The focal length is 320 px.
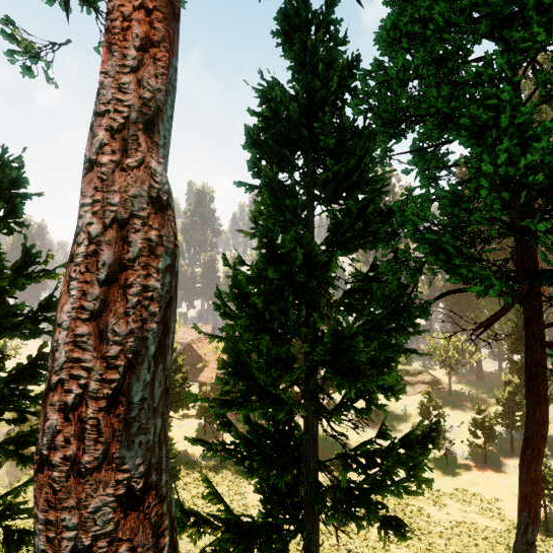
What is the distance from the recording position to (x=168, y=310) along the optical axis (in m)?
4.41

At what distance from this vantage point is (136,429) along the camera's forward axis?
12.8 ft

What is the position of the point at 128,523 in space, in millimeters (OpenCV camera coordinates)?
(-1615, 2698, 3697)

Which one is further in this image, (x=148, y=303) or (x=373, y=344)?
(x=373, y=344)

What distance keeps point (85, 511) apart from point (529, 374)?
1151 centimetres

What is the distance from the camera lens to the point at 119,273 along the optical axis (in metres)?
3.99

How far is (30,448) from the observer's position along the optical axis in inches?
1122

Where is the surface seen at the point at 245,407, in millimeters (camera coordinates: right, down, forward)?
(-803, 3406, 8603)

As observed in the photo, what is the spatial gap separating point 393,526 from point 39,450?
777cm

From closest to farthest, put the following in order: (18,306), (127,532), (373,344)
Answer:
1. (127,532)
2. (373,344)
3. (18,306)

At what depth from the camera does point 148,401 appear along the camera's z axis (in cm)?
403

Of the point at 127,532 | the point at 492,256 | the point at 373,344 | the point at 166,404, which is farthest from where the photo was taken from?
the point at 492,256

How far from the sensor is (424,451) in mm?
10073

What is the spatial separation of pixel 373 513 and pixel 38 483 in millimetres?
7290

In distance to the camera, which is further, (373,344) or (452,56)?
(452,56)

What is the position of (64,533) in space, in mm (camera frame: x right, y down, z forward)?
(-2154, 2613, 3469)

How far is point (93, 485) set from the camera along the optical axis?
11.7 feet

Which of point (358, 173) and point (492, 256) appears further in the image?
point (492, 256)

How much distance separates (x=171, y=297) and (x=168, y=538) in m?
2.93

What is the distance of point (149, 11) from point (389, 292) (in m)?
8.26

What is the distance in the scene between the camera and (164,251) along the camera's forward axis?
4417 mm

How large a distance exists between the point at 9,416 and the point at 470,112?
36.6m

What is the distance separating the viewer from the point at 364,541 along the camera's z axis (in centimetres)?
2249
